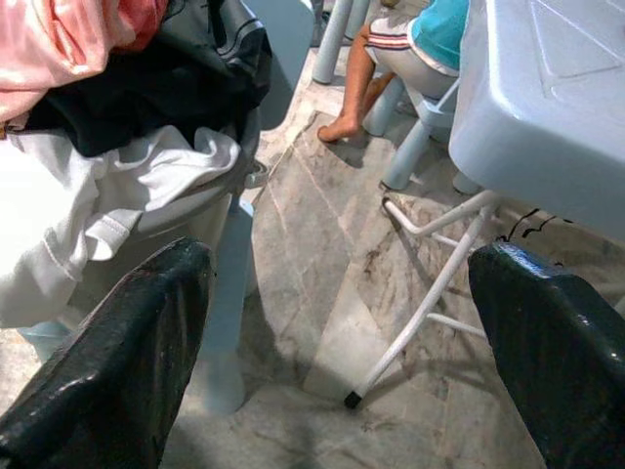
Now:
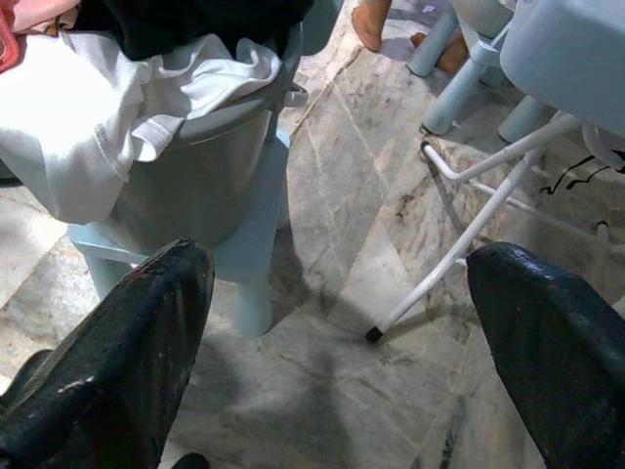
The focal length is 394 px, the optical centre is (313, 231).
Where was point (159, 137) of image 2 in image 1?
[115, 234]
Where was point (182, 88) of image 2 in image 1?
[139, 178]
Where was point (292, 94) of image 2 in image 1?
[253, 176]
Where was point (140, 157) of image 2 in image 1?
[94, 256]
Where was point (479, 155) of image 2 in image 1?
[437, 207]
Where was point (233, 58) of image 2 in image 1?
[192, 147]
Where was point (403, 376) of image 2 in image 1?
[387, 442]
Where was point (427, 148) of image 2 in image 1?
[388, 203]
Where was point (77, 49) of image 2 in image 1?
[26, 150]
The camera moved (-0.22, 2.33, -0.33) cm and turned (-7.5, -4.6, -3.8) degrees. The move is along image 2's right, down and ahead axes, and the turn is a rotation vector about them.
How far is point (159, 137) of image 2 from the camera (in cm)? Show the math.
Match in image 1: (115, 234)
Lens distortion: small
With the camera's turn undone = (115, 234) rotated by (7.5, 4.6, 3.8) degrees = (153, 171)
Parallax in y = 171 - 137 = 34 px
Pixels from centre = 171 - 231 = -60 px
Depth = (focal length × move down - pixels from centre × move ahead) / parallax = (394 × 2.33 - (-60) × (-0.33)) / 34 = (918.02 - 19.8) / 34 = 898.22 / 34 = 26.4 cm
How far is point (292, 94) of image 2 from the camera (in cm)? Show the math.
Match in image 1: (253, 176)
Lens distortion: small
With the camera's turn undone = (253, 176) rotated by (7.5, 4.6, 3.8) degrees = (289, 120)
Parallax in y = 120 - 94 = 26 px
Pixels from centre = 120 - 231 = -111 px
Depth = (focal length × move down - pixels from centre × move ahead) / parallax = (394 × 2.33 - (-111) × (-0.33)) / 26 = (918.02 - 36.63) / 26 = 881.39 / 26 = 33.9 cm
